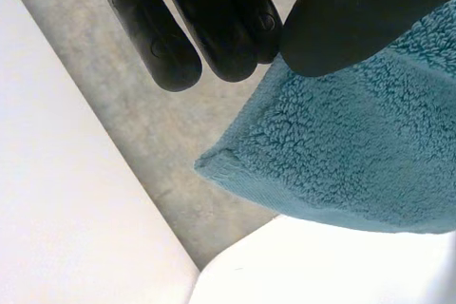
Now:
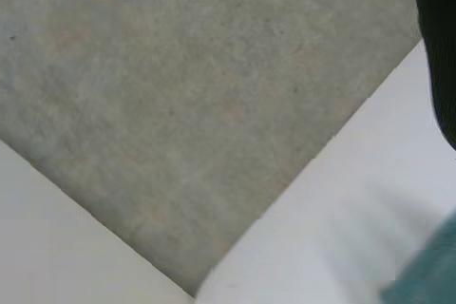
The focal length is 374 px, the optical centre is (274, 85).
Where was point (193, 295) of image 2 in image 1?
[200, 269]
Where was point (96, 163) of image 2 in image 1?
[145, 124]
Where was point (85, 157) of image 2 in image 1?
[137, 115]
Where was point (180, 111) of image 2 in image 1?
[231, 97]
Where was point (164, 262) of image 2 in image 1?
[182, 230]
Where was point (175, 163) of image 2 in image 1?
[214, 143]
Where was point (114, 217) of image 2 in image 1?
[149, 176]
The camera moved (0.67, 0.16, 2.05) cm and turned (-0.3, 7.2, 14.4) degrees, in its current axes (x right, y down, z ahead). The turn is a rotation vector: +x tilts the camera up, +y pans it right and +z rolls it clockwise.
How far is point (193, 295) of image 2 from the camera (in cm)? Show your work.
In image 1: (200, 269)
Lens distortion: small
With the camera's turn undone = (200, 269) rotated by (0.3, -7.2, -14.4) degrees = (200, 290)
Shift in x = 200 - 193 = 7 px, too small to triangulate
Depth by eye ≈ 59.0 cm
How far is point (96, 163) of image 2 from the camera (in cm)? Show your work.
In image 1: (145, 124)
Lens distortion: small
With the camera's turn undone = (145, 124) rotated by (0.3, -7.2, -14.4) degrees = (105, 162)
Shift in x = 105 - 96 = 9 px, too small to triangulate
Depth by eye ≈ 57.6 cm
